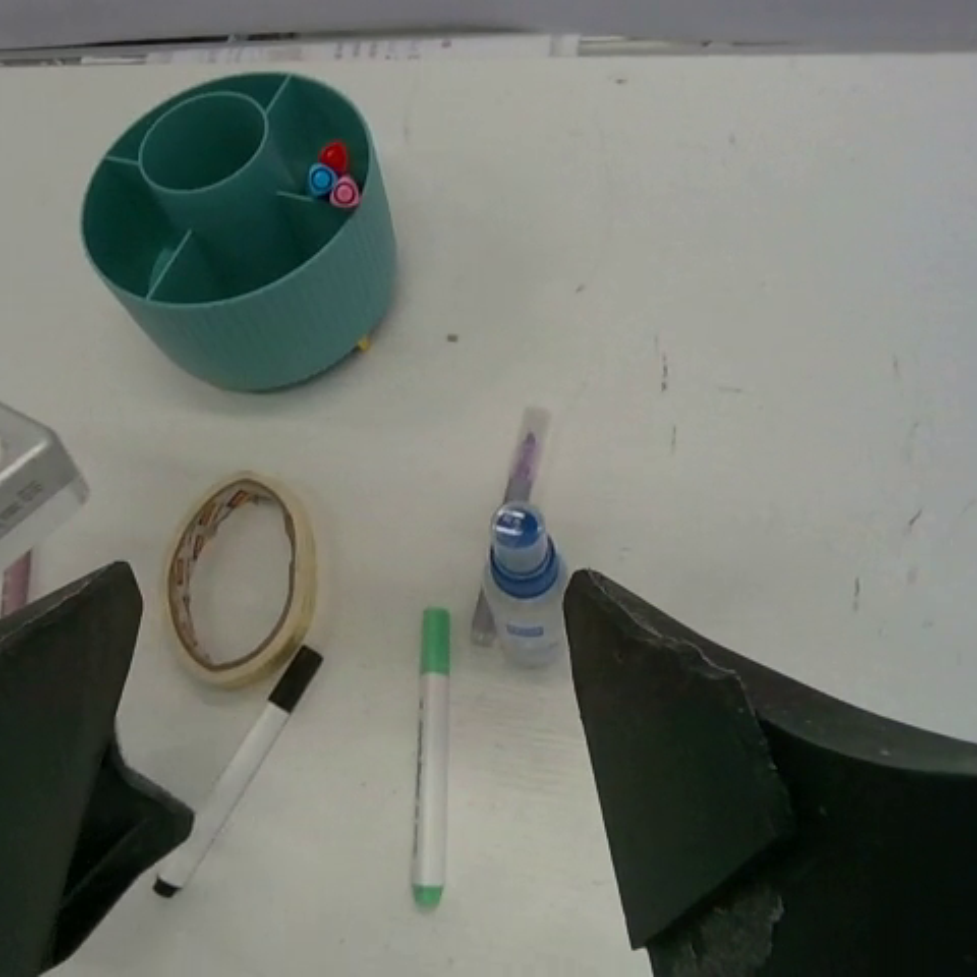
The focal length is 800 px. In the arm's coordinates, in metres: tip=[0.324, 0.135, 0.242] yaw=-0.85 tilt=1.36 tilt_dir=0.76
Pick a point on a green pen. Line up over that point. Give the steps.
Green pen: pixel (428, 754)
Where the gripper would land: (477, 767)
Offset right in the image ≈ -0.019 m
Offset up in the image ≈ 0.005 m
Image right, in the arm's axes = (cos(yaw), sin(yaw)) = (cos(-0.85), sin(-0.85)) = (0.660, -0.751)
Image up, in the arm's axes = (-sin(yaw), cos(yaw)) = (0.751, 0.660)
Move = offset right · image right + offset up · image up = -0.019 · (0.660, -0.751) + 0.005 · (0.751, 0.660) = (-0.009, 0.018) m
New position = tip + move = (0.324, 0.135) + (-0.009, 0.018) = (0.315, 0.153) m
Distance to move = √((-0.009)² + 0.018²) = 0.02012 m
Lined up before moving (within 0.02 m)? 0.02012 ≥ 0.02, so no
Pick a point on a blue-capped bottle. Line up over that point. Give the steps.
Blue-capped bottle: pixel (522, 581)
Where the gripper would land: (477, 767)
Offset right in the image ≈ 0.028 m
Offset up in the image ≈ 0.044 m
Image right, in the arm's axes = (cos(yaw), sin(yaw)) = (cos(-0.85), sin(-0.85)) = (0.660, -0.751)
Image up, in the arm's axes = (-sin(yaw), cos(yaw)) = (0.751, 0.660)
Move = offset right · image right + offset up · image up = 0.028 · (0.660, -0.751) + 0.044 · (0.751, 0.660) = (0.052, 0.008) m
New position = tip + move = (0.324, 0.135) + (0.052, 0.008) = (0.376, 0.143) m
Distance to move = √(0.052² + 0.008²) = 0.053 m
Lined up before moving (within 0.02 m)? 0.053 ≥ 0.02, so no
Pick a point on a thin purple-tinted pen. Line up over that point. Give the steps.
Thin purple-tinted pen: pixel (526, 458)
Where the gripper would land: (477, 767)
Offset right in the image ≈ 0.033 m
Offset up in the image ≈ 0.143 m
Image right, in the arm's axes = (cos(yaw), sin(yaw)) = (cos(-0.85), sin(-0.85)) = (0.660, -0.751)
Image up, in the arm's axes = (-sin(yaw), cos(yaw)) = (0.751, 0.660)
Move = offset right · image right + offset up · image up = 0.033 · (0.660, -0.751) + 0.143 · (0.751, 0.660) = (0.129, 0.070) m
New position = tip + move = (0.324, 0.135) + (0.129, 0.070) = (0.453, 0.205) m
Distance to move = √(0.129² + 0.070²) = 0.147 m
Lined up before moving (within 0.02 m)? 0.147 ≥ 0.02, so no
